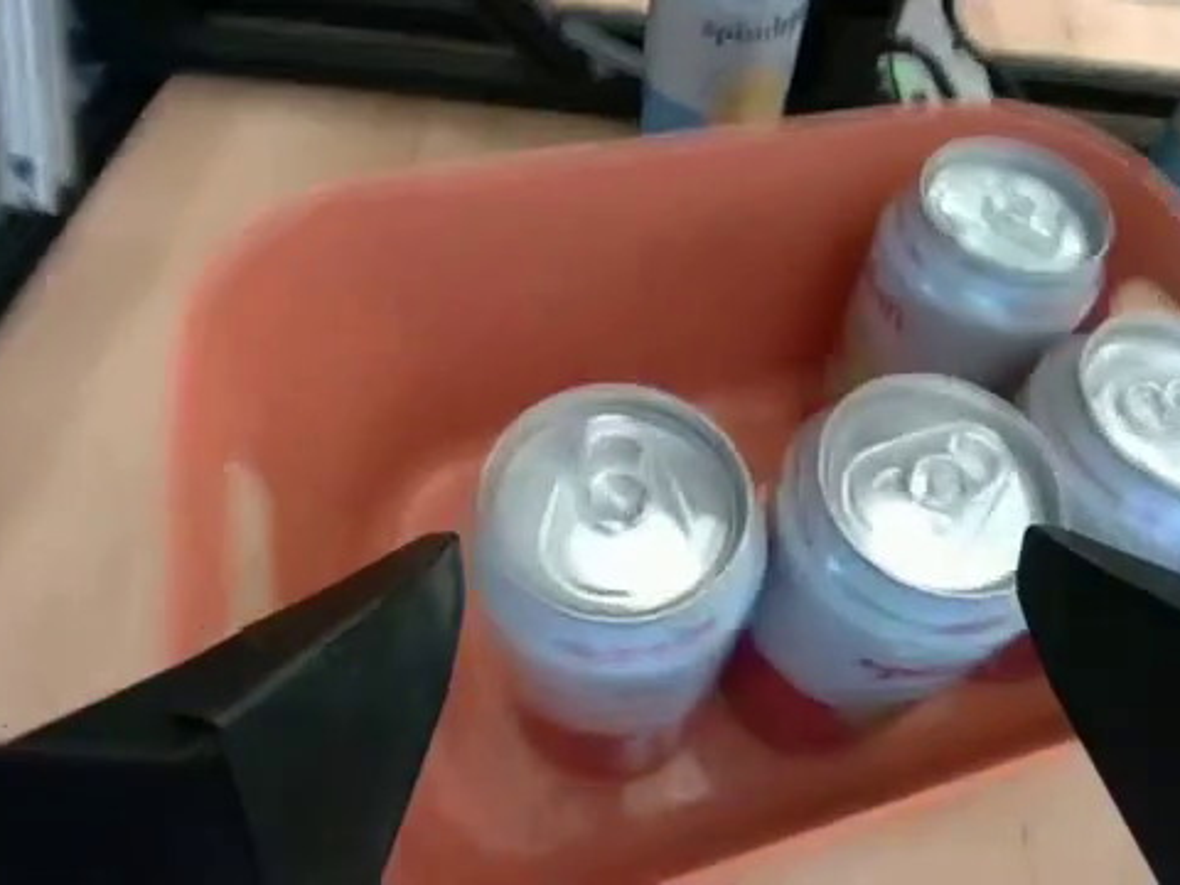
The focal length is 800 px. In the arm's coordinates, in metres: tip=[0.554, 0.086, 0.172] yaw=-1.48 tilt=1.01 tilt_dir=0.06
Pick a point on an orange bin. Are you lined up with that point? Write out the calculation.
Orange bin: at (382, 293)
Where the gripper would land, going straight down: (677, 832)
Offset right in the image: about -0.095 m
Offset up in the image: about 0.125 m
Image right, in the arm's axes = (cos(yaw), sin(yaw)) = (cos(-1.48), sin(-1.48)) = (0.091, -0.996)
Image up, in the arm's axes = (-sin(yaw), cos(yaw)) = (0.996, 0.091)
Move = offset right * image right + offset up * image up = -0.095 * (0.091, -0.996) + 0.125 * (0.996, 0.091) = (0.116, 0.106) m
Goal = tip + move = (0.554, 0.086) + (0.116, 0.106) = (0.670, 0.192) m
Length of the move = sqrt(0.116^2 + 0.106^2) = 0.157 m
Lined up (within 0.02 m)? 0.157 >= 0.02, so no
